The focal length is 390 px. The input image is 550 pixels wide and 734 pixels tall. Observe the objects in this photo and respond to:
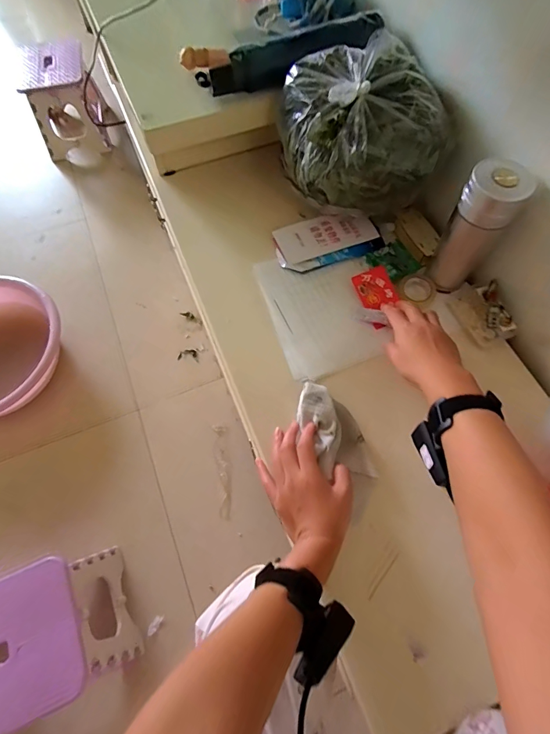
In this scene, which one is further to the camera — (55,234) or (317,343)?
(55,234)

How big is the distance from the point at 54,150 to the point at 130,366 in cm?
77.7

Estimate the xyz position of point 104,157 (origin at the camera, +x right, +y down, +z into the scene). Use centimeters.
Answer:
(-52.9, -65.0, 119.5)

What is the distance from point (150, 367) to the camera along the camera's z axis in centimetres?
88.6

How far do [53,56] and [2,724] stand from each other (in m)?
1.431

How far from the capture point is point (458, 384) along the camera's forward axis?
1.373ft

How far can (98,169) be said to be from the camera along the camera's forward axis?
1194 mm

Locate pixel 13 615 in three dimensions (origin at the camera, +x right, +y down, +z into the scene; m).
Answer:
(-0.348, 0.331, 0.514)

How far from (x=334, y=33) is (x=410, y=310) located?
436 millimetres

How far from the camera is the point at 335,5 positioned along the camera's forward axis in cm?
63.9

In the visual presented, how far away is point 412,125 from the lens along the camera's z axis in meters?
0.495

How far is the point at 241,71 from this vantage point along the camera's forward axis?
1.786 ft

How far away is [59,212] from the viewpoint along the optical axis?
1.088 meters

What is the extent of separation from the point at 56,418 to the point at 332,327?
645mm

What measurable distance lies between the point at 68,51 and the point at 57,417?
1032mm

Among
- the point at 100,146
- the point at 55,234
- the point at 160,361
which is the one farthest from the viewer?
the point at 100,146

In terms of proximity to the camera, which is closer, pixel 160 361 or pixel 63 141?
pixel 160 361

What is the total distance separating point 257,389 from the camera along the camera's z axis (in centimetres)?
54.1

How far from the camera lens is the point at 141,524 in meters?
0.766

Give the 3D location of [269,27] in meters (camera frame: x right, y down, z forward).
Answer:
(-0.009, -0.574, 0.652)

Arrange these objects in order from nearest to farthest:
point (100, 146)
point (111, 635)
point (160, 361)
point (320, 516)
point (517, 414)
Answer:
point (320, 516), point (517, 414), point (111, 635), point (160, 361), point (100, 146)

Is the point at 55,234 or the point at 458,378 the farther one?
the point at 55,234

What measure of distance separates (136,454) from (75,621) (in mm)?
338
